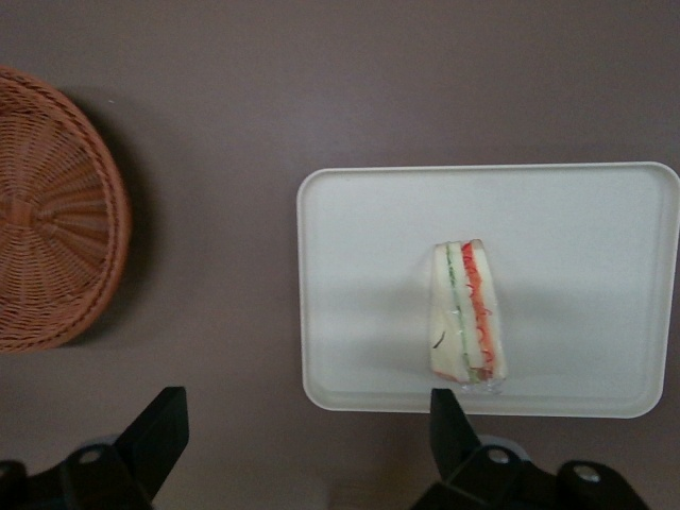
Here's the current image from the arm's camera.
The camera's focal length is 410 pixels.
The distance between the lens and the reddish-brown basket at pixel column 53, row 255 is 18.3 inches.
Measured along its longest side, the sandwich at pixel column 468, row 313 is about 5.8 inches.
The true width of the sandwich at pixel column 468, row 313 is 2.7 inches.
